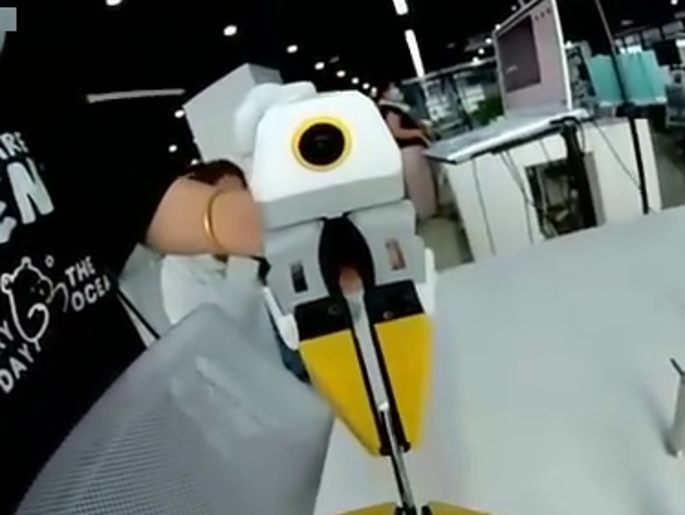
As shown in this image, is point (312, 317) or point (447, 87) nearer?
point (312, 317)

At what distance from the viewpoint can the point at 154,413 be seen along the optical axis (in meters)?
0.243

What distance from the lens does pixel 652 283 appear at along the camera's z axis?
326 millimetres

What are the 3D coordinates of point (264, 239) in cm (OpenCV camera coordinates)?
(-4.1, -1.0, 20.1)

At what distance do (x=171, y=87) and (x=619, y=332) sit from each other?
493.0 cm

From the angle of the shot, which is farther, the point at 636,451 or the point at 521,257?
the point at 521,257

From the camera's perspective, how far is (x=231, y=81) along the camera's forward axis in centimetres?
399.8

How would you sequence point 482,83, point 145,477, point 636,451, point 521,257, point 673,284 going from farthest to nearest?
point 482,83
point 521,257
point 673,284
point 145,477
point 636,451

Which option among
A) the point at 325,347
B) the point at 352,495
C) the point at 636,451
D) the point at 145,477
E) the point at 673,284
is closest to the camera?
the point at 325,347

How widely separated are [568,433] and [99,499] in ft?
1.045

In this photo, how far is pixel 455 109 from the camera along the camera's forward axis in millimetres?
4775

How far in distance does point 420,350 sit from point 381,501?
172mm

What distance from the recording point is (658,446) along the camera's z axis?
166mm

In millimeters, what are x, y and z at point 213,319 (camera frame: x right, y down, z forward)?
(-121, 54, 345)

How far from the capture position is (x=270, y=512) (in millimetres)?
257

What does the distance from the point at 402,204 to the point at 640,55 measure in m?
1.847

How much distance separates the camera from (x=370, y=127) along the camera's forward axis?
181mm

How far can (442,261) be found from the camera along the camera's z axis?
9.076 ft

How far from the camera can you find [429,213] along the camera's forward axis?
374.5 centimetres

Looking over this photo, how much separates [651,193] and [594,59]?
0.812 m

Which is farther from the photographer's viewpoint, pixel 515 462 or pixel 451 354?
pixel 451 354

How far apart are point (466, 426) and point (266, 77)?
15.769 ft

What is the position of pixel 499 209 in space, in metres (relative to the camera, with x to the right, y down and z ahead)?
(0.803, -0.271, 1.910)
